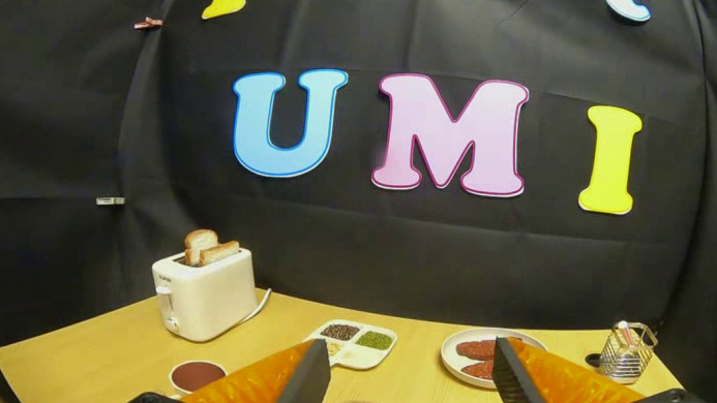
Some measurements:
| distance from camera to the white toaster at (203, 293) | 22 inches. |
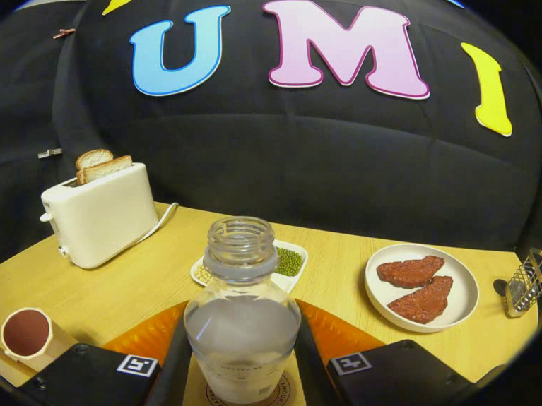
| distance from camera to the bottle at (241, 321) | 4 inches. |
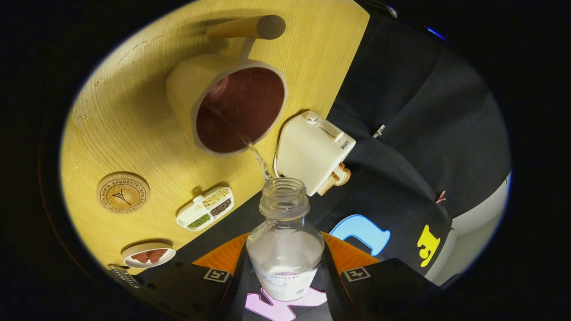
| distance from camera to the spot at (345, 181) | 16 inches. |
